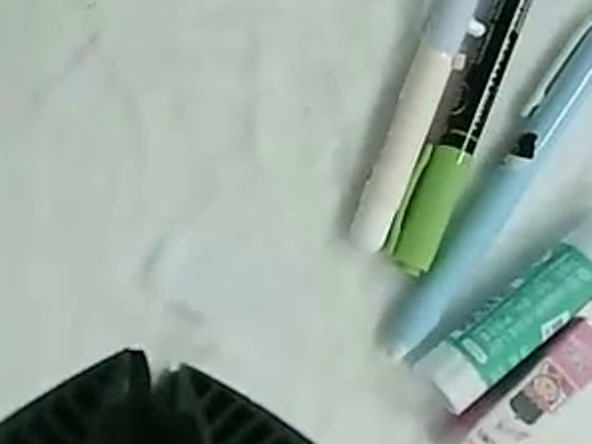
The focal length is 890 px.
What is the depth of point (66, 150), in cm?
26.9
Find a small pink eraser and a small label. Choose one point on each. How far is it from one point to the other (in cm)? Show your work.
Small pink eraser: at (499, 423), depth ~ 26.1 cm
Small label: at (513, 323), depth ~ 25.6 cm
Offset across the image ~ 2.9 cm
Depth offset = 26.1 - 25.6 = 0.5 cm
Distance = sqrt(offset across the image**2 + depth offset**2) = sqrt(2.9**2 + 0.5**2) = 2.9 cm
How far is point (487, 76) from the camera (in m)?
0.26
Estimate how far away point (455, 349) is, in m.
0.26
